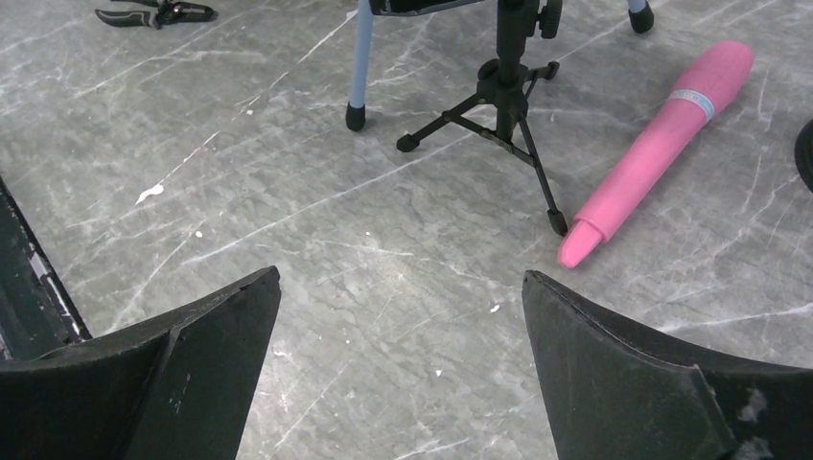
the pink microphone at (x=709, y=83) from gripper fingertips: 33.3 cm
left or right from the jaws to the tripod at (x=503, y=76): Right
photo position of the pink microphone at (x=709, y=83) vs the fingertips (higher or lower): Higher
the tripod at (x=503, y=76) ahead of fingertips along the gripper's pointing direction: 18.6 cm
